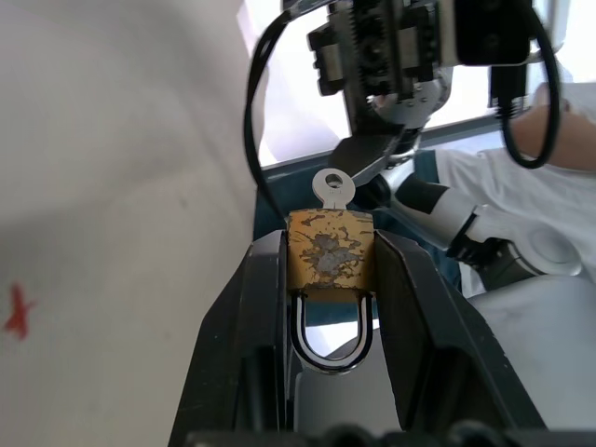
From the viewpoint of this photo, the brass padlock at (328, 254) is 3.6 in away.
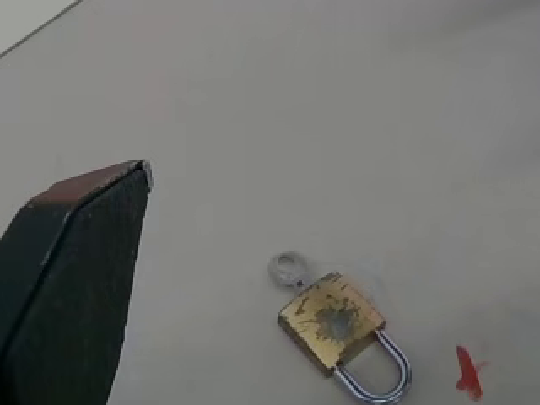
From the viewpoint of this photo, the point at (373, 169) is 9.4 in away.
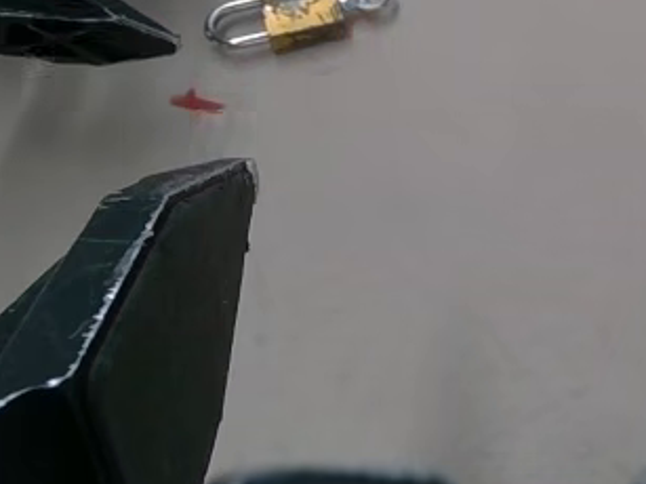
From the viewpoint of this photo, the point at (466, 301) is 8.2 in away.
